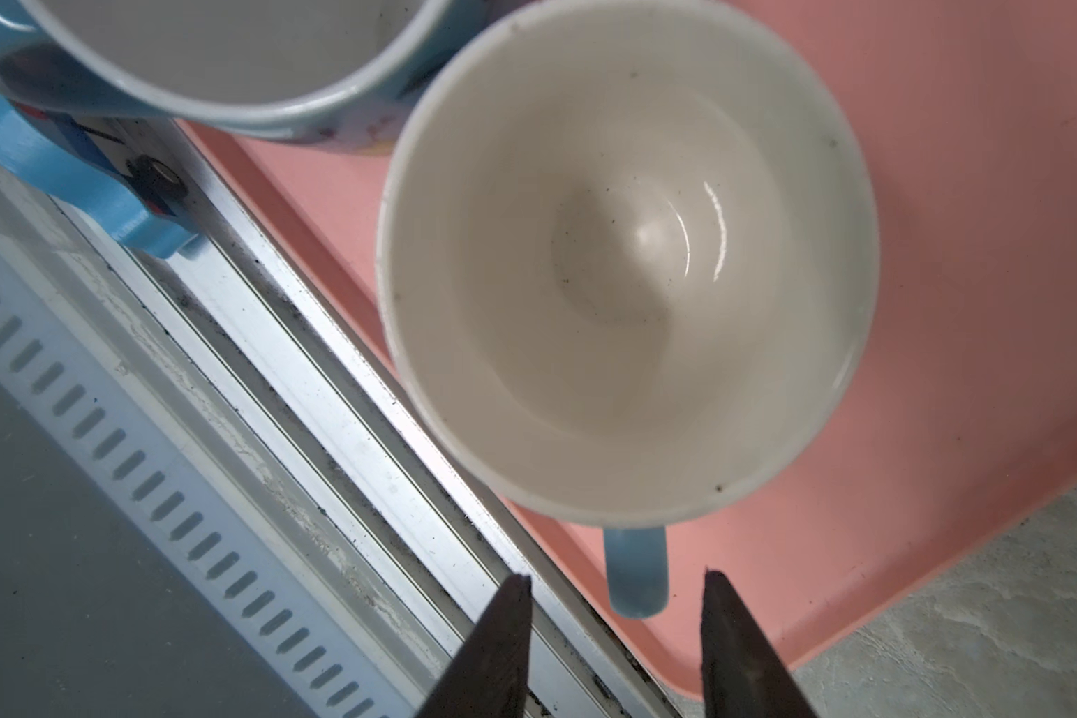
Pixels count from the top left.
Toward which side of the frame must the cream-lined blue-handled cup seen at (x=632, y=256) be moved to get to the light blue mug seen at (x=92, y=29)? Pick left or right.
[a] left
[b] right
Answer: a
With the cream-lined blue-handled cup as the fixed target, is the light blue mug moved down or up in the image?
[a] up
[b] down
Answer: b
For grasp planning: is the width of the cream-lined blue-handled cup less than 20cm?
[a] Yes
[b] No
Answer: a
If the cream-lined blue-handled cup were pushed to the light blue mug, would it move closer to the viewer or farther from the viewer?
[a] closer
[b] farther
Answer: a
